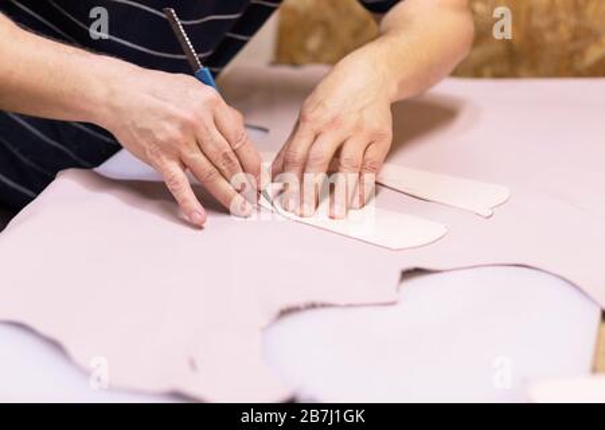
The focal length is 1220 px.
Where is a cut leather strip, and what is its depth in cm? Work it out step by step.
Position in the image: (366, 223)
Opposite edges: (260, 203), (444, 235)
Span in pixels = √((444 − 260)² + (235 − 203)²) = 187 px
True span ≈ 17.5 cm
Distance from the camera = focal length × true span ÷ span in pixels = 1220 × 17.5 ÷ 187 = 114.2 cm
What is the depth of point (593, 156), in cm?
129.2
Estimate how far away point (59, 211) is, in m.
1.153
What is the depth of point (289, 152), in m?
1.218
